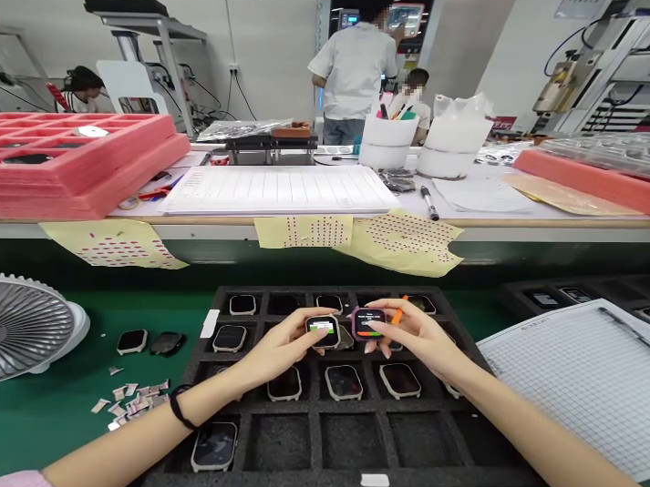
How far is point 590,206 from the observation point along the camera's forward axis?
0.431 metres

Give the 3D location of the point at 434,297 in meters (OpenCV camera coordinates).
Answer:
(0.176, 0.116, 0.472)

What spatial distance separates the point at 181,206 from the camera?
0.363 metres

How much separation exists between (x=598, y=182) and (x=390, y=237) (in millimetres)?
354

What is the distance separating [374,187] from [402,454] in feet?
1.390

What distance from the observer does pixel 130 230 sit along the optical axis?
1.183ft

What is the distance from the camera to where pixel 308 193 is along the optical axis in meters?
0.417

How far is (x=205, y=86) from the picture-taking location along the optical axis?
272.0cm

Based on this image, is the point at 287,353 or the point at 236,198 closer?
the point at 287,353

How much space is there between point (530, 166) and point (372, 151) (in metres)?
0.294

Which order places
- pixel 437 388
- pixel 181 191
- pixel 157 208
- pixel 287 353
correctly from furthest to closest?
pixel 181 191 → pixel 157 208 → pixel 437 388 → pixel 287 353

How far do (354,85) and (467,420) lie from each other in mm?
2341

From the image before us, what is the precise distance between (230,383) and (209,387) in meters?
0.020

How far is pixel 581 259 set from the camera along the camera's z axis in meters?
1.415

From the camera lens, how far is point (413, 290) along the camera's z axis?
18.81 inches

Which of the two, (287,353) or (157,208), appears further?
(157,208)

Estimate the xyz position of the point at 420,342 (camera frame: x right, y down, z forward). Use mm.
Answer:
(96, 132, 286)

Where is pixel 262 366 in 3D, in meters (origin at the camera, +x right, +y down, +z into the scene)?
(-0.062, 0.160, 0.269)

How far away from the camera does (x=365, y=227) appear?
38.6cm

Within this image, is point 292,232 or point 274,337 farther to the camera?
point 292,232

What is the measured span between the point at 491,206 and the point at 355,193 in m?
0.183

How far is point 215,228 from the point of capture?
37.1 cm

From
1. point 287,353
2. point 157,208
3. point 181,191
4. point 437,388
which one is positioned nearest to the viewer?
point 287,353
